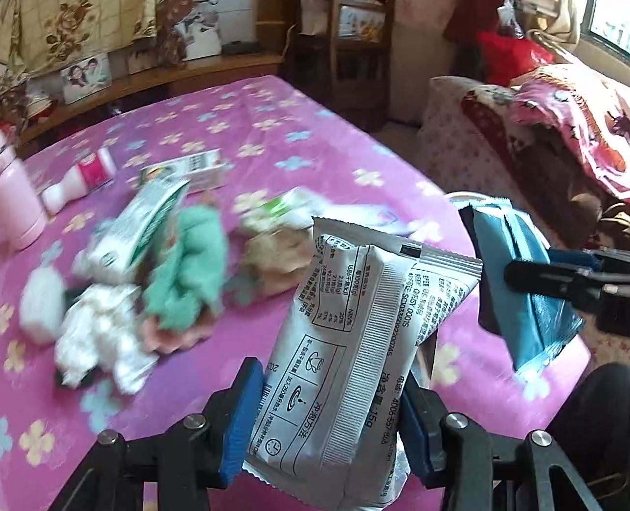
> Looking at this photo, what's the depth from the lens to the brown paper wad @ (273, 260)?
I'd estimate 21.4 centimeters.
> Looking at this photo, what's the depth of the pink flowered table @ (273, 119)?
I'd estimate 48.6 centimeters.
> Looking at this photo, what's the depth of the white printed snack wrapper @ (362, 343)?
I'd estimate 10.7 centimeters.
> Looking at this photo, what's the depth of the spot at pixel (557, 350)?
I'd estimate 13.3 centimeters.
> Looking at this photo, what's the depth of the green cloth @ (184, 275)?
I'd estimate 19.9 centimeters.
